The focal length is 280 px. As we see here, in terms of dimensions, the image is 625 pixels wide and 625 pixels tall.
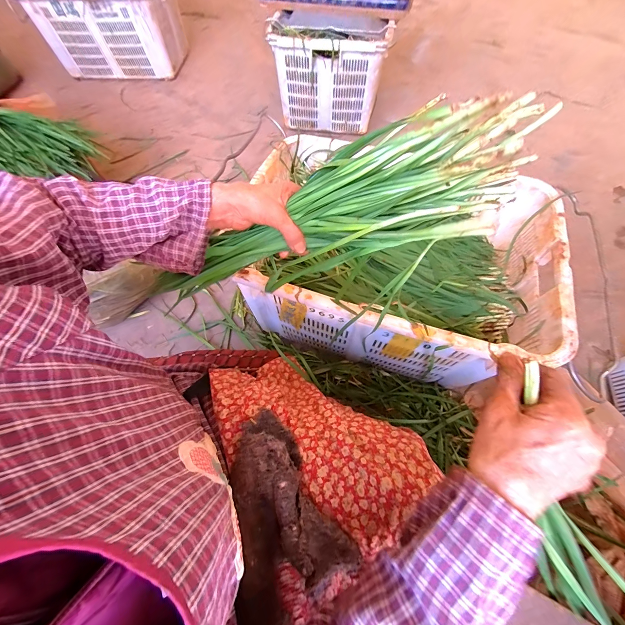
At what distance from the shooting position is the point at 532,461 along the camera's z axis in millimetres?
192

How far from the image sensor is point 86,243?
1.083 feet

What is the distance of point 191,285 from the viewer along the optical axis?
38.3 cm

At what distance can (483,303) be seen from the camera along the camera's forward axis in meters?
0.562

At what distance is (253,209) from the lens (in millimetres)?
320

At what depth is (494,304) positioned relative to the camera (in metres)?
0.554

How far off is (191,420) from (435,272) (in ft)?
1.813

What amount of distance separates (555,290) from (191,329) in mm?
928

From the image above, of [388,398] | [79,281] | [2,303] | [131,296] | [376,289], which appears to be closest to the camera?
[2,303]

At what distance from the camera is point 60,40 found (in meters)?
1.625

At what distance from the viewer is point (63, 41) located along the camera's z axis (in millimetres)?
1634

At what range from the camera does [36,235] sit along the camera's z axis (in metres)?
0.235

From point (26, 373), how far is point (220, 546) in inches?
6.12

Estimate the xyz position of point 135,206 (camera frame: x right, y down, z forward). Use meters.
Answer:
(-0.198, -0.119, 0.313)

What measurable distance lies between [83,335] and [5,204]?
166 millimetres

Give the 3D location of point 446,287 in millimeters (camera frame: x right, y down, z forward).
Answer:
(283, -52, 590)

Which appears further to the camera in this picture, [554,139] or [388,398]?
[554,139]

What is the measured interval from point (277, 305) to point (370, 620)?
500mm

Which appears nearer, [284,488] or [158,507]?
[158,507]

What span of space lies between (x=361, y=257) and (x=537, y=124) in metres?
0.412

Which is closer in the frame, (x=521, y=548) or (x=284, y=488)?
(x=521, y=548)

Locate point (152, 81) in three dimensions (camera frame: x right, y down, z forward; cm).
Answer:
(-96.4, -139.2, 168.5)

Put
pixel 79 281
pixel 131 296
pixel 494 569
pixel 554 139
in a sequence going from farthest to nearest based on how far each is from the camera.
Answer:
pixel 554 139 > pixel 131 296 > pixel 79 281 > pixel 494 569
